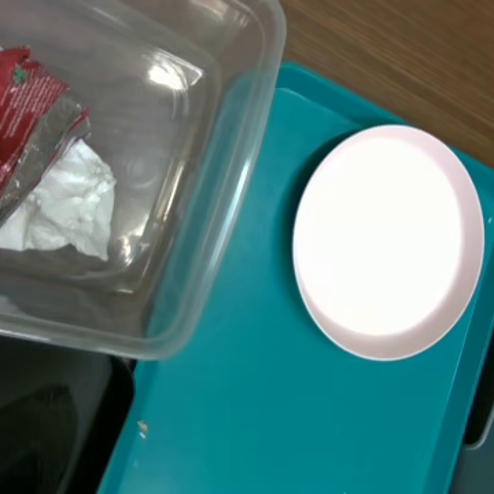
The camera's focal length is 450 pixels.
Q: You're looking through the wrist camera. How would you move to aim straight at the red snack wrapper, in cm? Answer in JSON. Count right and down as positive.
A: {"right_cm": -13.3, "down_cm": -3.4}
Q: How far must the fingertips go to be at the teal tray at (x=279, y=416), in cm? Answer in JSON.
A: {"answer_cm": 27.1}
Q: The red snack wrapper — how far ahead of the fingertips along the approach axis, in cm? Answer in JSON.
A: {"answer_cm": 14.6}
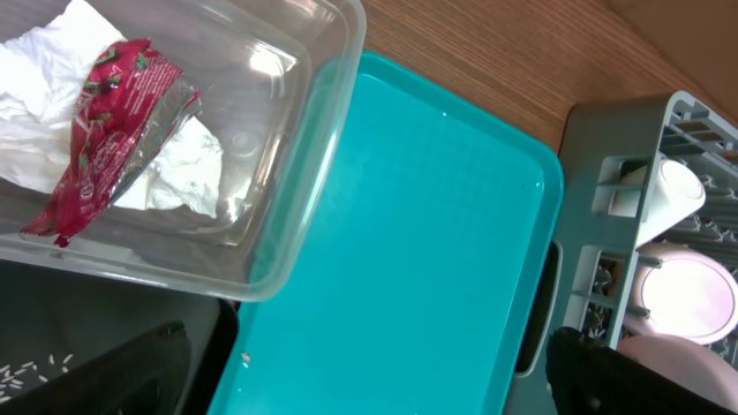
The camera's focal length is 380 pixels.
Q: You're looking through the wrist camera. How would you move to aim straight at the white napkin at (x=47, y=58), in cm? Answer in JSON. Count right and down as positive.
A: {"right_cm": -18.8, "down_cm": -5.6}
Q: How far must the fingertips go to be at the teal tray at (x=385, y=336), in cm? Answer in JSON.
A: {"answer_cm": 27.7}
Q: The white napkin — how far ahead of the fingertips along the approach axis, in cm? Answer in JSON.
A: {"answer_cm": 16.1}
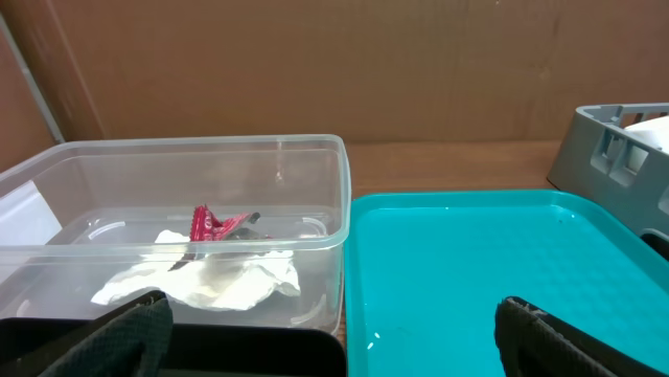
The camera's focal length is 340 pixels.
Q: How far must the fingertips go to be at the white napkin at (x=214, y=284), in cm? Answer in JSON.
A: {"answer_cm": 20.7}
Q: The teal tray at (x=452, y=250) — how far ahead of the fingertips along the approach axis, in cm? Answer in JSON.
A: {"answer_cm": 22.3}
